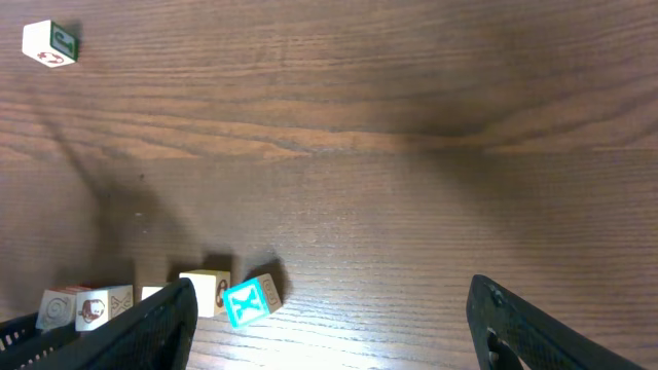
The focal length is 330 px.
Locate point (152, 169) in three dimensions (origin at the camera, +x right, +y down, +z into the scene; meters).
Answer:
(-0.161, -0.013, 0.308)

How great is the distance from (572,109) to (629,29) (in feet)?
0.256

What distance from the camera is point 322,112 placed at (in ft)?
0.951

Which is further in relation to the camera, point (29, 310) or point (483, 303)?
point (29, 310)

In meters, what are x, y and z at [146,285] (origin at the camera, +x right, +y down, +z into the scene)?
(-0.158, 0.089, 0.291)

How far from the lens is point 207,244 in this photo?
0.288m

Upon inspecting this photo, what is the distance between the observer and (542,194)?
0.250m

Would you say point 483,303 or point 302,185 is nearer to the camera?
point 483,303

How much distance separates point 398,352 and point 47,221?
0.342 m

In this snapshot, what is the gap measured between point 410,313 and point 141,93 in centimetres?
31.6

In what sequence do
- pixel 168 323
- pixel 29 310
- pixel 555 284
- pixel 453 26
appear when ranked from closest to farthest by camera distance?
pixel 168 323 → pixel 555 284 → pixel 453 26 → pixel 29 310

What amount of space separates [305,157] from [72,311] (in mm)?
226

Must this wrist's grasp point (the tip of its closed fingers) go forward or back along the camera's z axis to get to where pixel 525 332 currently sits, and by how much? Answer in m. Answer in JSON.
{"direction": "back", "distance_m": 0.027}

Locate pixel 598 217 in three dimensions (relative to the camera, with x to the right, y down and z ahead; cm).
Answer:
(19.9, 2.5, 24.1)

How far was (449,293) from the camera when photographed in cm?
25.0

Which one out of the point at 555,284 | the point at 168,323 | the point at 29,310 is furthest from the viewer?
the point at 29,310

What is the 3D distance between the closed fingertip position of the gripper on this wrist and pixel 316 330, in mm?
185

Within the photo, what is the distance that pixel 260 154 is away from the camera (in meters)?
0.293

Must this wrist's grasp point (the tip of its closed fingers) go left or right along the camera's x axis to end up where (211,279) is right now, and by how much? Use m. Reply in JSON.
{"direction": "left", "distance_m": 0.087}

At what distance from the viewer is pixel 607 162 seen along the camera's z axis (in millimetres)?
246

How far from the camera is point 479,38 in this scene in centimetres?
27.7

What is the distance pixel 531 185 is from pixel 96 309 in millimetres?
356

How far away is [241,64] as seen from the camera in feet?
1.018

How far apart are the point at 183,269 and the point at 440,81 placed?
27.1 centimetres

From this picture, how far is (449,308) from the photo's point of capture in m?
0.248

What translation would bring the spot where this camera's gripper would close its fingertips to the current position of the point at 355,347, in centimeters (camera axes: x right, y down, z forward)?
(2.3, 9.1, 16.0)

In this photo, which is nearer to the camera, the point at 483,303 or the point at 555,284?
the point at 483,303
